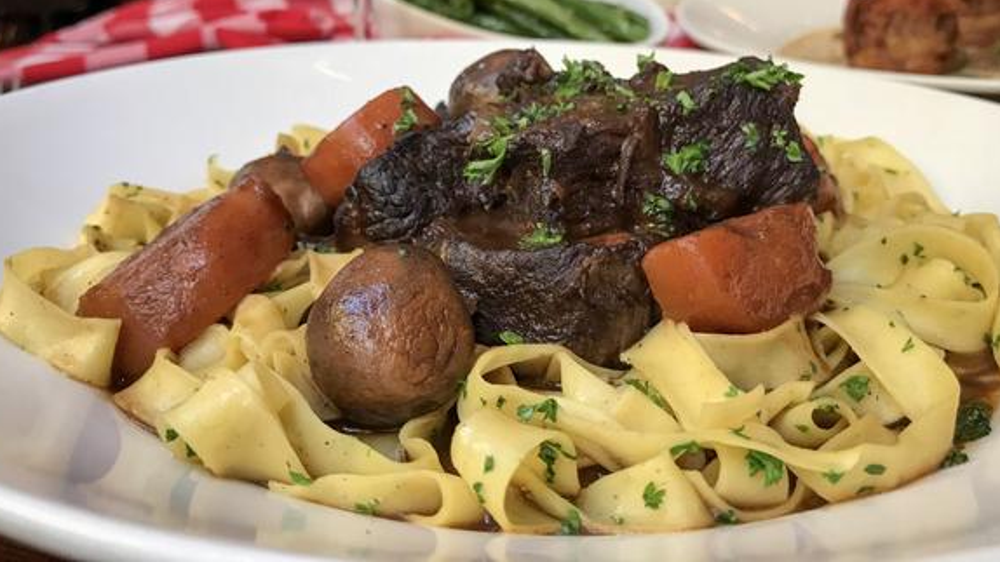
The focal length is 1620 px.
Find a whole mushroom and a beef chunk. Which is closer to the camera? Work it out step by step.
Whole mushroom: at (389, 336), depth ~ 31.4 cm
Beef chunk: at (598, 157), depth ~ 36.3 cm
Compare the depths: 31.4 < 36.3
Answer: whole mushroom
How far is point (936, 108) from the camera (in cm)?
44.7
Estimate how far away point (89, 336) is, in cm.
33.4
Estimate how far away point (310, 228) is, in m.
0.395
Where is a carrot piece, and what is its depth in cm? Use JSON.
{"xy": [192, 274], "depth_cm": 35.0}
